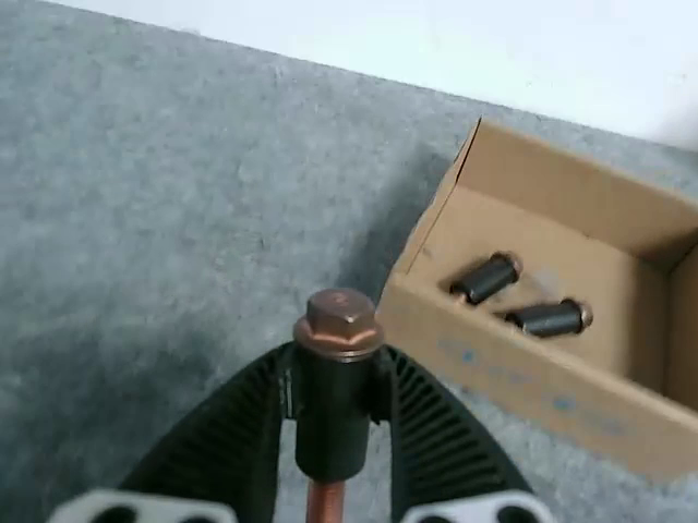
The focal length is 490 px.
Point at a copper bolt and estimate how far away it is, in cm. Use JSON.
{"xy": [338, 327], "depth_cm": 11.1}
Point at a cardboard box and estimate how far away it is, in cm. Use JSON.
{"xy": [602, 239], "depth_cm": 31.7}
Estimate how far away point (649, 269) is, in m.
0.31
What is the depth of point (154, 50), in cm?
39.8
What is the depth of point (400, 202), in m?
0.32
